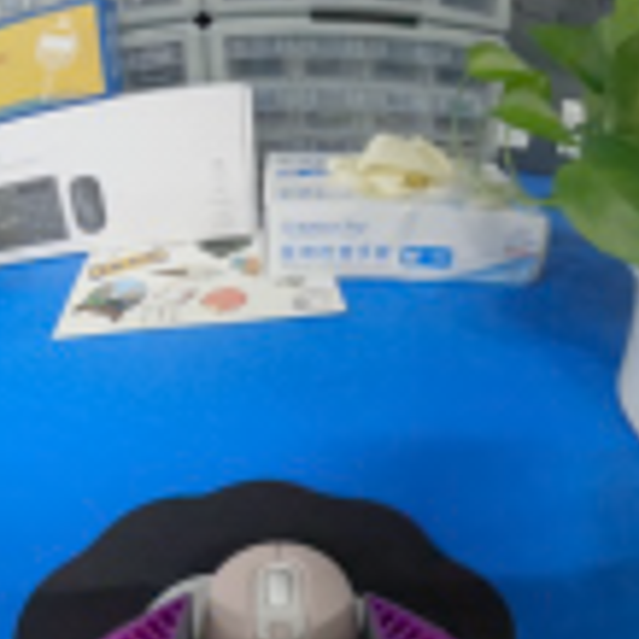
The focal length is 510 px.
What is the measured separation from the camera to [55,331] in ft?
1.136

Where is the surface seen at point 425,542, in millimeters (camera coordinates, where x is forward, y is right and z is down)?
(214, 50, 99)

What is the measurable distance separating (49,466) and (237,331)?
15.3cm

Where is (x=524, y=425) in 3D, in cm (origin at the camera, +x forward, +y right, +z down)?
(28.1, 12.2, 5.8)

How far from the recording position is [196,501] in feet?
0.752

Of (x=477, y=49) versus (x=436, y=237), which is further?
(x=436, y=237)

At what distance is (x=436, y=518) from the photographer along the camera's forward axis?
0.749 feet

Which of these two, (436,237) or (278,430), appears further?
(436,237)

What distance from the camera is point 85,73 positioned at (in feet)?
1.150

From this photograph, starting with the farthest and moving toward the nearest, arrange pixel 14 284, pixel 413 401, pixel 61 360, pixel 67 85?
pixel 14 284 → pixel 67 85 → pixel 61 360 → pixel 413 401

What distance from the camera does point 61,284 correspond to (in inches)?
15.83

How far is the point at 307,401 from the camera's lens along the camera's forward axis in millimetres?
292

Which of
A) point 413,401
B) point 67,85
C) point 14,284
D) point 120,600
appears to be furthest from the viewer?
point 14,284

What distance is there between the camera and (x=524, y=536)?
219 mm

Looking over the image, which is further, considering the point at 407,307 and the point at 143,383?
the point at 407,307

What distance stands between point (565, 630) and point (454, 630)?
0.056 meters

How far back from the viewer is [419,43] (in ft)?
1.423

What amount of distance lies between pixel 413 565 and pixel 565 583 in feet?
0.252

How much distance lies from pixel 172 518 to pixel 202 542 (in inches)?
0.79

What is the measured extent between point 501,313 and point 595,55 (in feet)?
0.688

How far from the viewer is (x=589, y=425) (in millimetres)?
283

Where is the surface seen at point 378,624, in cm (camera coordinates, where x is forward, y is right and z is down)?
(12.4, 1.8, 8.4)

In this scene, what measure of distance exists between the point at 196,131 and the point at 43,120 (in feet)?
0.434
